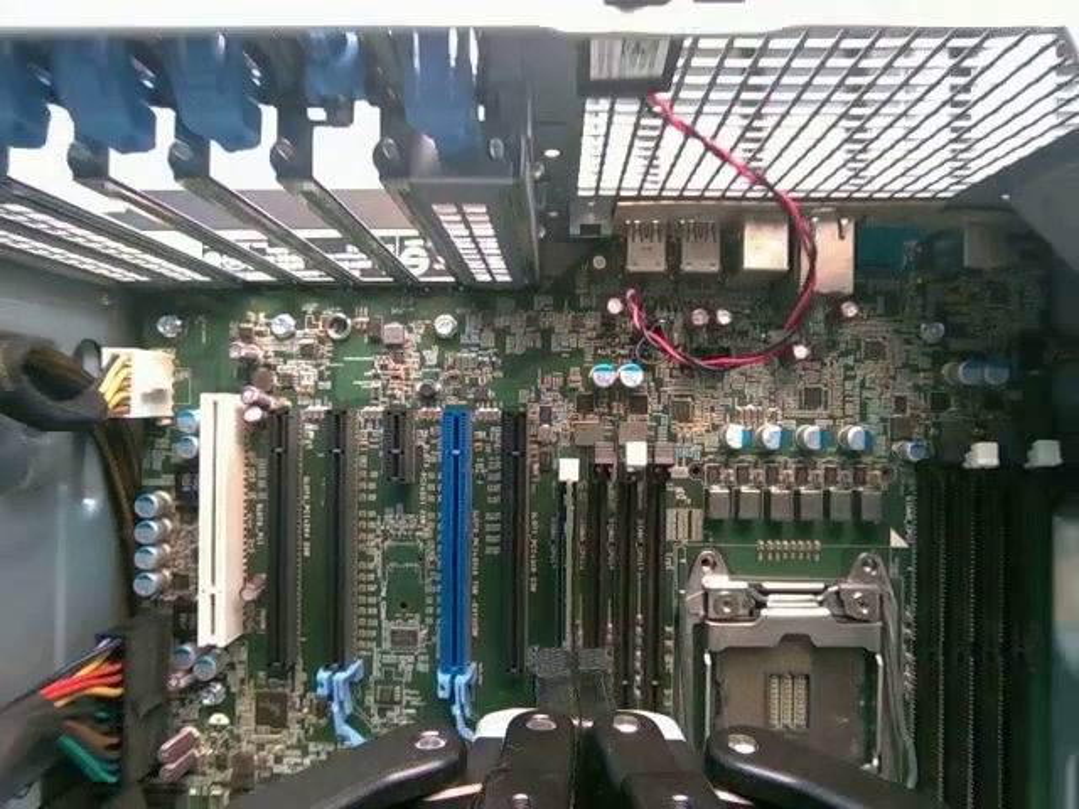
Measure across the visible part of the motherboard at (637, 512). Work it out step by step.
Actual span ≈ 27.2 cm
Endpoints: (156, 532), (925, 501)
Span in pixels = √((925 - 156)² + (532 - 501)²) = 770 px
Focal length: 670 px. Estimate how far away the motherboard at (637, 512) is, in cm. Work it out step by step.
Depth = focal length · actual span / span in pixels = 670 · 27.2 / 770 = 23.7 cm
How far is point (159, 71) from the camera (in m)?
0.120
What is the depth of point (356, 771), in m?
0.079
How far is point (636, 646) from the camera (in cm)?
23.3
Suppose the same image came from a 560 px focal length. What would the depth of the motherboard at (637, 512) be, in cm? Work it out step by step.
Depth = focal length · actual span / span in pixels = 560 · 27.2 / 770 = 19.8 cm
